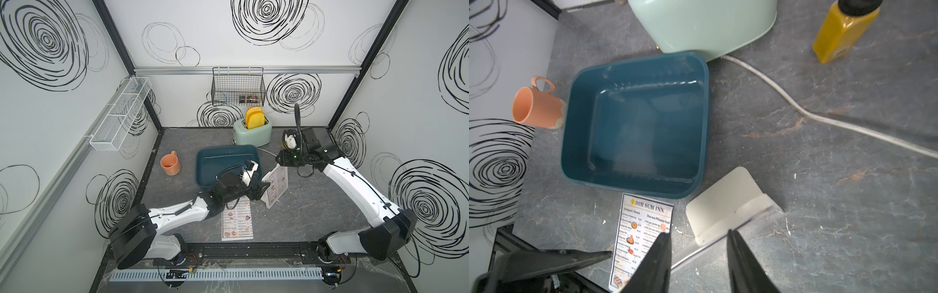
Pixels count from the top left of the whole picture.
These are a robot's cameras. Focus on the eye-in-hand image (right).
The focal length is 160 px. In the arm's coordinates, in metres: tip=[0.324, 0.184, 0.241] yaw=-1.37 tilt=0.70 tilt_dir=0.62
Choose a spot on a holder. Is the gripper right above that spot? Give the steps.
Holder: pixel (725, 205)
Spot straight below the gripper: (709, 228)
Error right in the picture ≈ -0.024 m, after correcting for the viewing angle (in raw pixels, the point is right of the landing spot)
Error up in the picture ≈ -0.018 m, after correcting for the viewing angle (in raw pixels, the point is above the landing spot)
Picture right, in the arm's axes = (cos(yaw), sin(yaw)) = (cos(-1.37), sin(-1.37)) = (0.199, -0.980)
Picture up, in the arm's axes = (-sin(yaw), cos(yaw)) = (0.980, 0.199)
Move = error right × picture right + error up × picture up = -0.024 × (0.199, -0.980) + (-0.018) × (0.980, 0.199) = (-0.022, 0.020) m
New position = tip + move = (0.324, 0.184) + (-0.022, 0.020) = (0.302, 0.204) m
Distance to move = √((-0.022)² + 0.020²) = 0.030 m
Lined up (within 0.02 m)? 0.030 ≥ 0.02, so no
